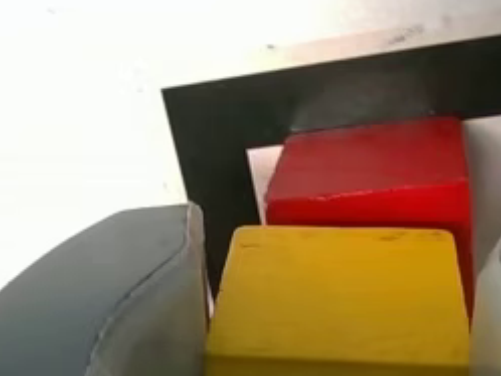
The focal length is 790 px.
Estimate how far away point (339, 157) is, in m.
0.169
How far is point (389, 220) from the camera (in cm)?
15.2
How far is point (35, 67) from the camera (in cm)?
19.5
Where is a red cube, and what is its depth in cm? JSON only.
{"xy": [397, 173], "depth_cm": 15.6}
